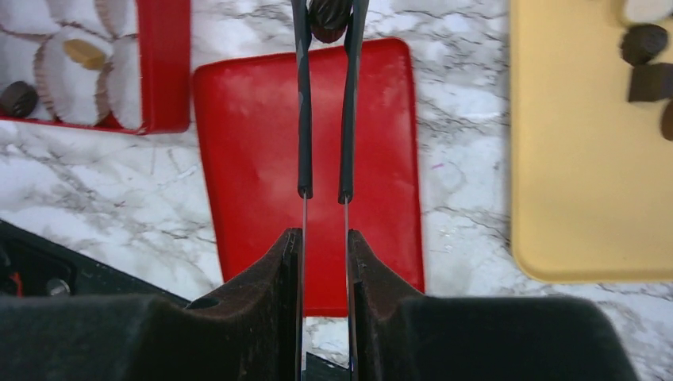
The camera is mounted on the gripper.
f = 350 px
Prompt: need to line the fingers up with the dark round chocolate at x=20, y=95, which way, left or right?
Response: left

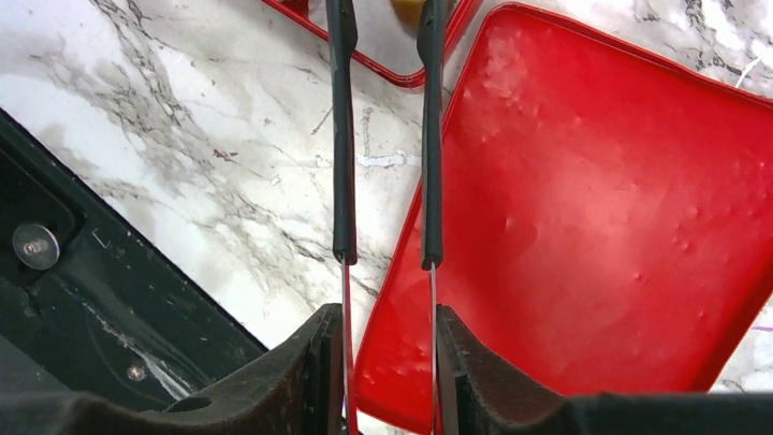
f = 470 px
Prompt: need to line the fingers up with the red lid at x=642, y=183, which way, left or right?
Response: right

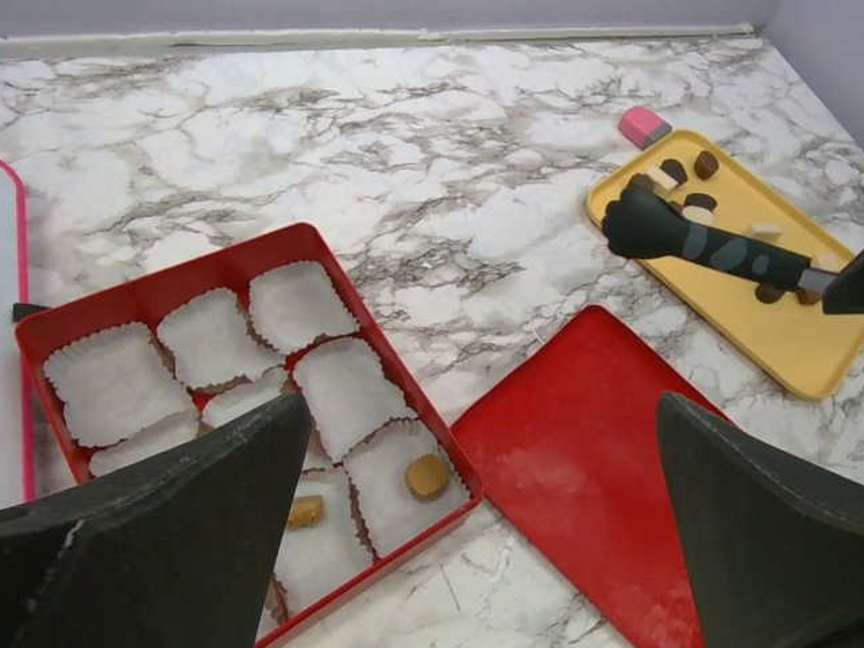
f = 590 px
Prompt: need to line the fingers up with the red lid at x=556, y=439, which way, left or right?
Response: right

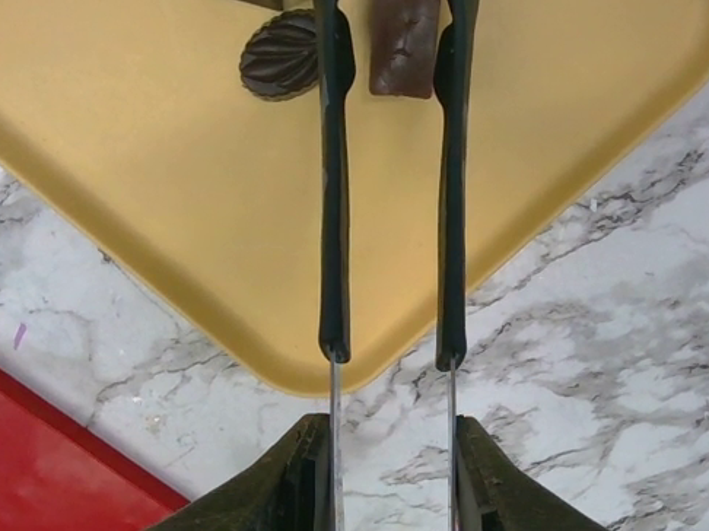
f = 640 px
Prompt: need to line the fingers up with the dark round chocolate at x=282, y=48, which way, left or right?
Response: left

